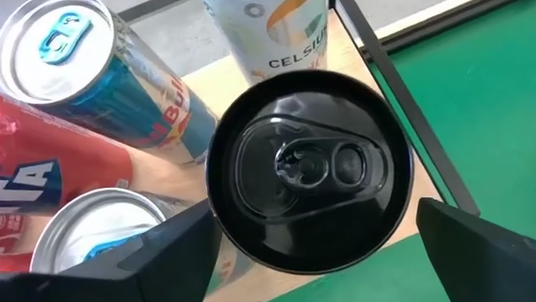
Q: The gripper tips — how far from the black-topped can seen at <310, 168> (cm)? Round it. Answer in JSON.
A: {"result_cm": 3}
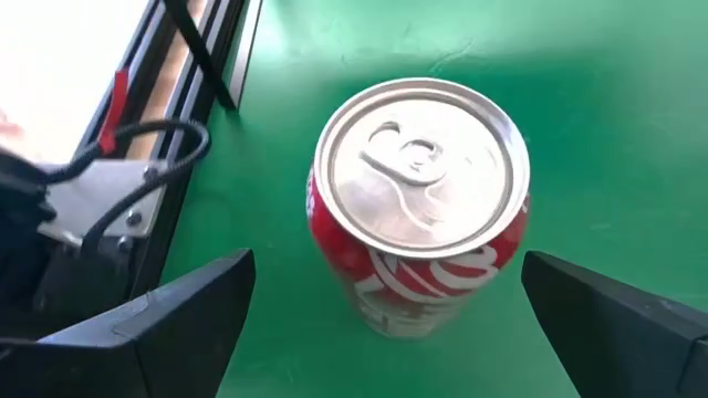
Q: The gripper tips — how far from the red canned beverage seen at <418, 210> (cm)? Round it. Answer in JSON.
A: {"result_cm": 3}
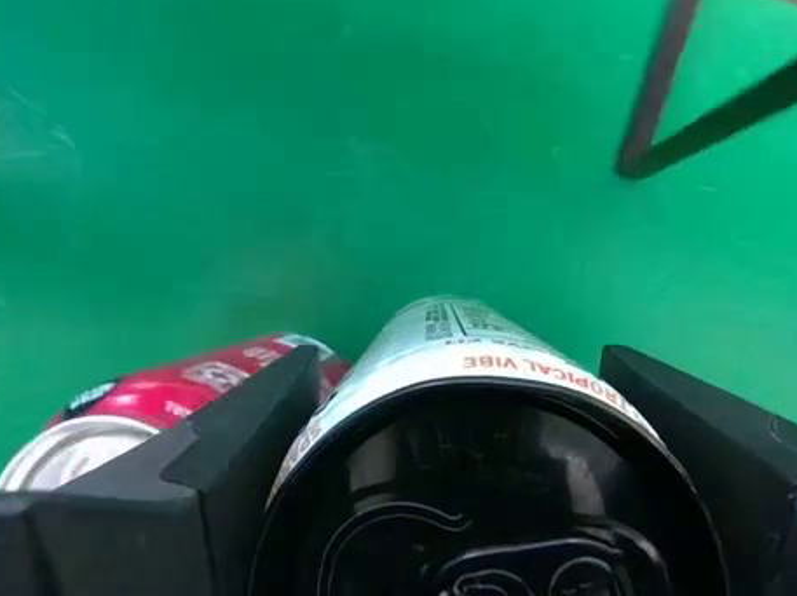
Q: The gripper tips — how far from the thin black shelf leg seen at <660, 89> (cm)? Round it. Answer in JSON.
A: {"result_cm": 20}
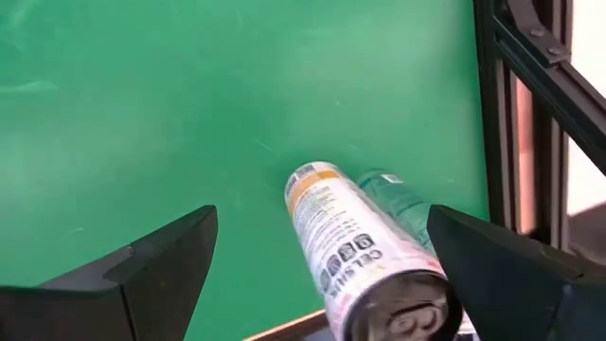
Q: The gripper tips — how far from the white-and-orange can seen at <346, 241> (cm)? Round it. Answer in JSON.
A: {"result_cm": 6}
